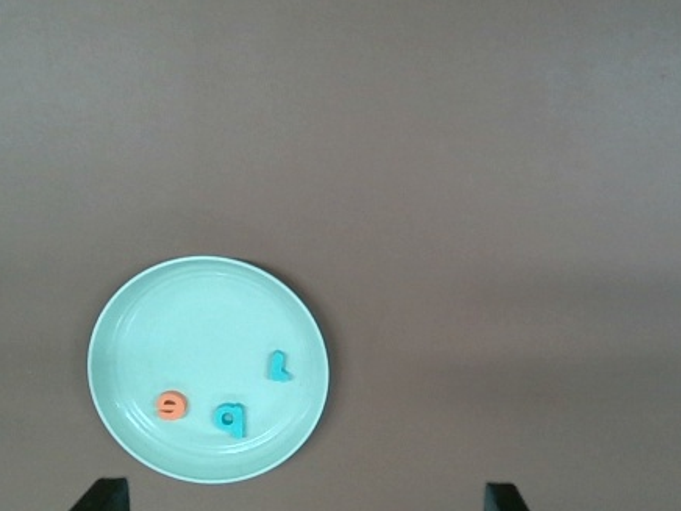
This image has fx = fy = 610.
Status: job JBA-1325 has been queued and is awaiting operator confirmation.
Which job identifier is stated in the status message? JBA-1325
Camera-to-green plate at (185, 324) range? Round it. 51 centimetres
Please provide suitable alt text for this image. Small blue and orange letter-shaped pieces lie on a round turquoise plate set upon a plain brownish-grey surface.
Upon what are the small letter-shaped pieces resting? The letter-shaped pieces are resting on a round, light turquoise plate.
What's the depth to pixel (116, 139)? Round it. 49 centimetres
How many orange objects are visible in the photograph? There is one orange object visible.
